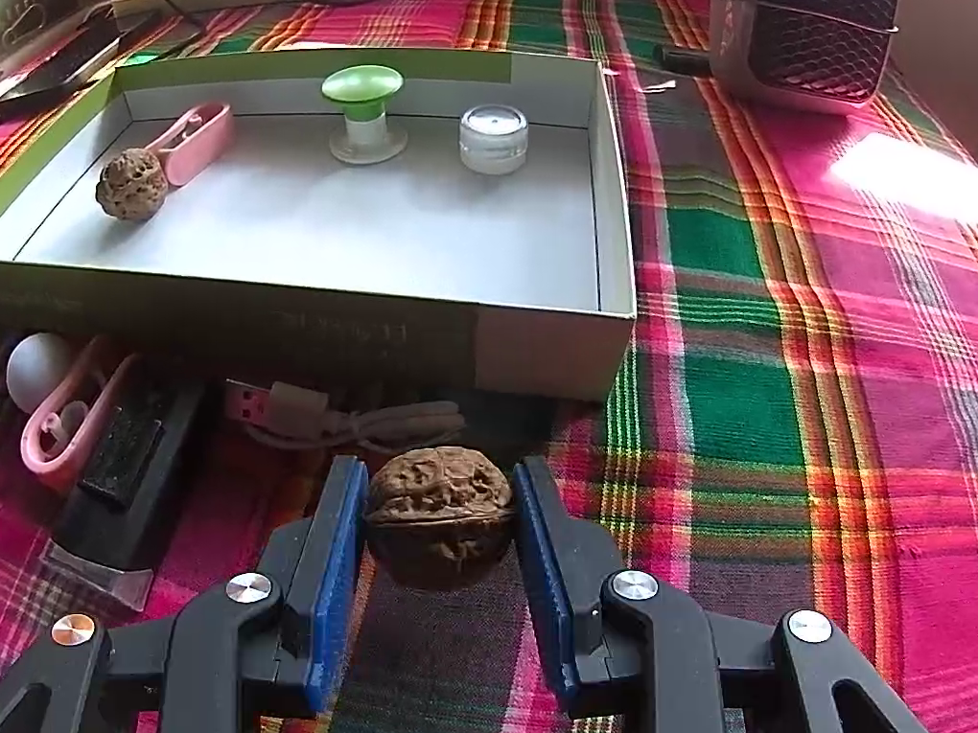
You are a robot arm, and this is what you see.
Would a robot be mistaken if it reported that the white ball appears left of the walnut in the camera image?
No

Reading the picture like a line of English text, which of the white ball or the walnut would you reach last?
The walnut

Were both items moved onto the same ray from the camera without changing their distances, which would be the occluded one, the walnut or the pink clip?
The pink clip

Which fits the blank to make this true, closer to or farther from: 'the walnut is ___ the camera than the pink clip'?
Closer to

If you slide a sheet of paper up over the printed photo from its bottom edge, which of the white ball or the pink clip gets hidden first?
The white ball

